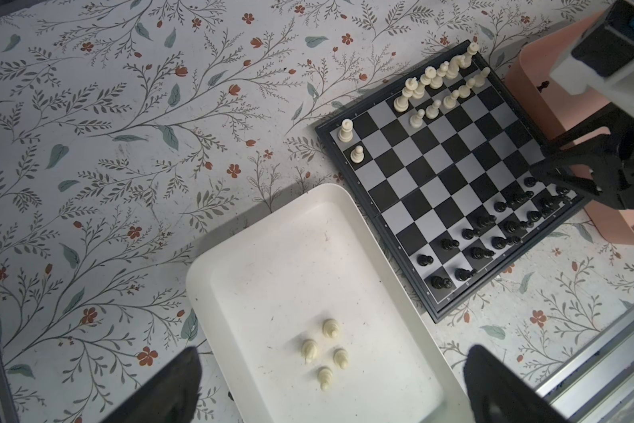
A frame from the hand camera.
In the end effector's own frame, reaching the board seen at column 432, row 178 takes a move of 12 centimeters to the right, 3 centimeters down and 24 centimeters forward.
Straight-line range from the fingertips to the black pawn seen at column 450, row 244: 24 centimeters.
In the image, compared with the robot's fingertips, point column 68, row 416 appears lower.
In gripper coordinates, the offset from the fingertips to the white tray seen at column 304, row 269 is 3 centimeters to the left, 11 centimeters down and 18 centimeters forward.
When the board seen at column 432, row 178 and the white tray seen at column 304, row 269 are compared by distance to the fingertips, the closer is the white tray.
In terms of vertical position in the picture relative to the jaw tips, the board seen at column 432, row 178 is further up.
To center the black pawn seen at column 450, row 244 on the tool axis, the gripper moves 13 centimeters to the right and 8 centimeters down.
